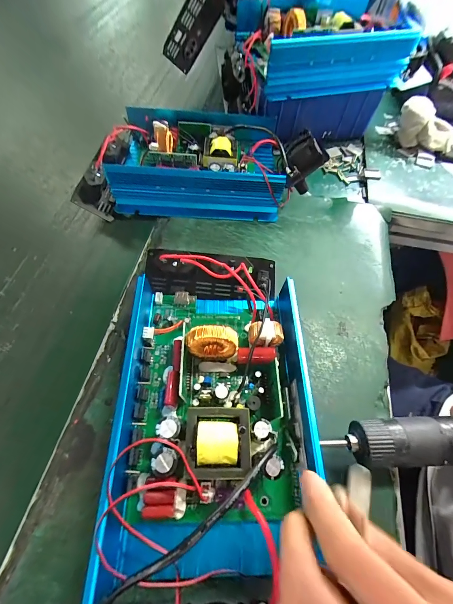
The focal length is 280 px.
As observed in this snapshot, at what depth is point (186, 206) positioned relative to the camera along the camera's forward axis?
0.368m

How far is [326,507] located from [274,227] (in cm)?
30.4

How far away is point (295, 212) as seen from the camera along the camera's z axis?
380mm

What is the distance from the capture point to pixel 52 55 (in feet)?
3.527

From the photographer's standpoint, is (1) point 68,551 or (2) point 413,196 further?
(2) point 413,196

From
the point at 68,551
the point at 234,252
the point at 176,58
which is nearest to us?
the point at 68,551

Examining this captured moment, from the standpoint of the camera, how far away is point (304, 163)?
1.099ft

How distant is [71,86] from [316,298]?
4.907ft

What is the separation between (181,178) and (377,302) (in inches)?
10.63

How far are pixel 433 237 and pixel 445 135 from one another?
172 millimetres

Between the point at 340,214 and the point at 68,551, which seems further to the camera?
the point at 340,214

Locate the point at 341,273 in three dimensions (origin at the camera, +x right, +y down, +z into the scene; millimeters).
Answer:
(138, -34, 337)

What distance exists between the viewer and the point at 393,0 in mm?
583

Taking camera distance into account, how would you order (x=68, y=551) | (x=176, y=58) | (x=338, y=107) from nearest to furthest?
(x=68, y=551) < (x=338, y=107) < (x=176, y=58)

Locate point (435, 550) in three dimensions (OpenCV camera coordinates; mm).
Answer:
(221, 263, 295)

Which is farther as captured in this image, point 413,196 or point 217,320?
point 413,196

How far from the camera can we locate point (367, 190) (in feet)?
1.339

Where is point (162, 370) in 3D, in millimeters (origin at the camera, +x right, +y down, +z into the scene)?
(-57, 61, 247)

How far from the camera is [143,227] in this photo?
37.2 centimetres

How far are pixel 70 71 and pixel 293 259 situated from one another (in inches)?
55.00

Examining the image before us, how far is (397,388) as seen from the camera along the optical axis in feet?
1.428

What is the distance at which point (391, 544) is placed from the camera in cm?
13.5

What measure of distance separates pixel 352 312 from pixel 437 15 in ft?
1.794
